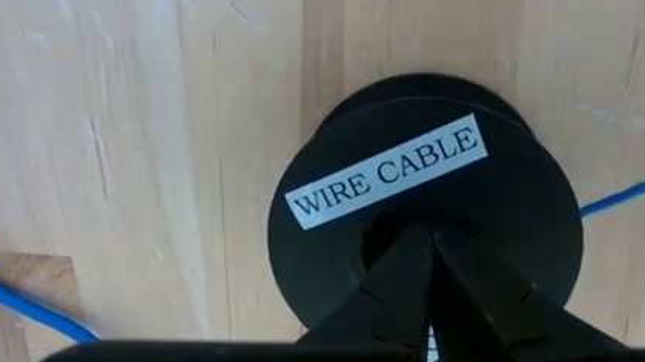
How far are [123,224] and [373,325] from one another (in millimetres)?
115

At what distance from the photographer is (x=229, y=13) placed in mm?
129

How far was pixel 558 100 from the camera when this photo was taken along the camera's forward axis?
0.399 ft

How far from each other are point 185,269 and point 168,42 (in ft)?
0.223

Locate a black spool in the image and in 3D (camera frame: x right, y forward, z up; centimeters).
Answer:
(421, 220), at (2.1, 10.2, -0.8)

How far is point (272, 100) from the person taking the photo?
0.135 meters

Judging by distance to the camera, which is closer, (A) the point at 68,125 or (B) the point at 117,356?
(B) the point at 117,356

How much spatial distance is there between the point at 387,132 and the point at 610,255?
8.2cm

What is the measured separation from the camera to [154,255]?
0.159m

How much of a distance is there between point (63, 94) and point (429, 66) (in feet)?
0.332

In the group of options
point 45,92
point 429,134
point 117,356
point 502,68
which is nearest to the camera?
point 117,356

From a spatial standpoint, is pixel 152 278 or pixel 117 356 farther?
pixel 152 278

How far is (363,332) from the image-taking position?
0.062 m

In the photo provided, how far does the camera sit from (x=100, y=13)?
136mm

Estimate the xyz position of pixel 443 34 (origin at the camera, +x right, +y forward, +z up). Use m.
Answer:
(0.030, 0.122, 0.037)

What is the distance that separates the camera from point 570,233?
0.325ft

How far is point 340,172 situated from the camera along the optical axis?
0.104 m

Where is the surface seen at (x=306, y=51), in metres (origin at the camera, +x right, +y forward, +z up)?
(-0.004, 0.129, 0.034)
